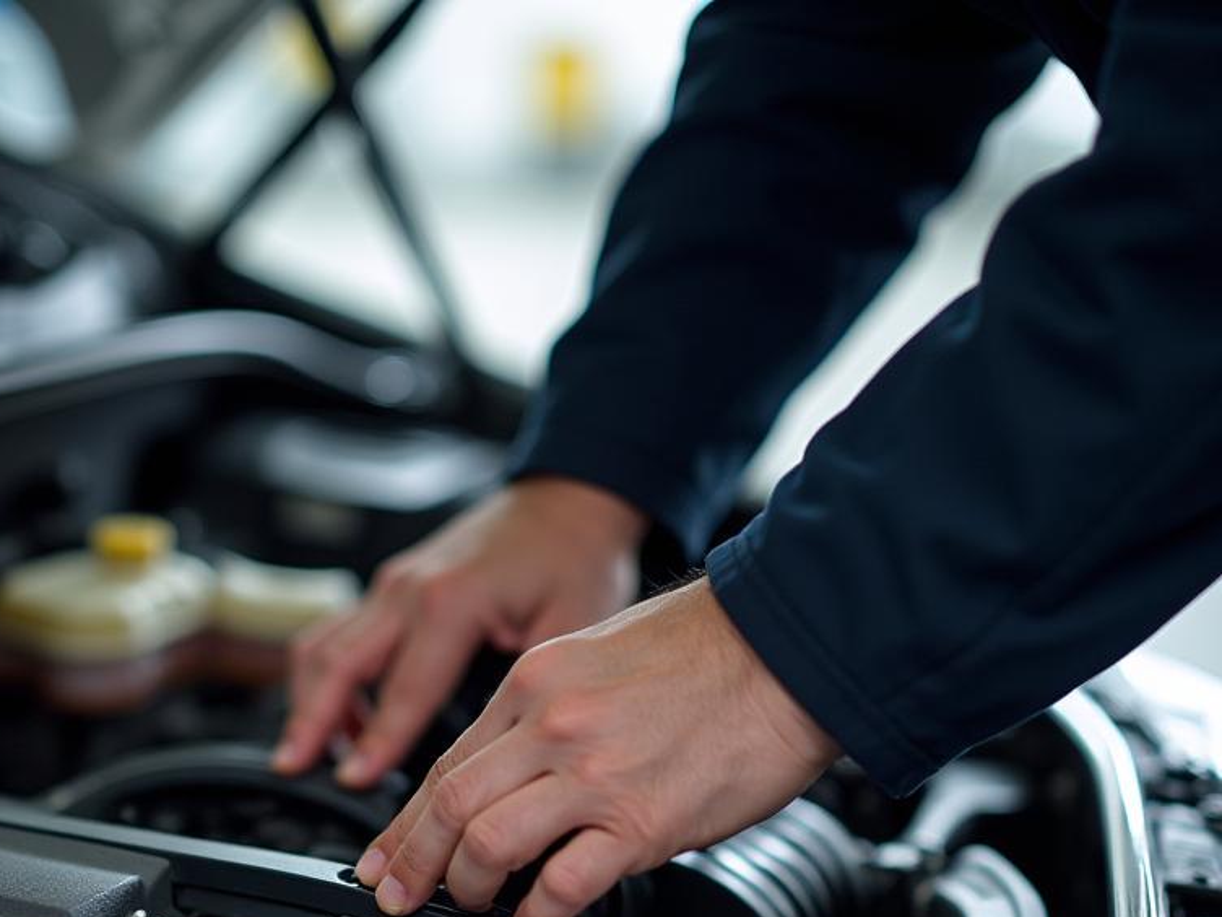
The distance from the camera to the jacket cuff at (811,662) is 4 feet.
The real-world distance between the jacket cuff at (811,662) and the yellow object in background at (150,618) is approximately 2 feet.
The yellow object in background at (150,618) sits 5 feet from the camera.
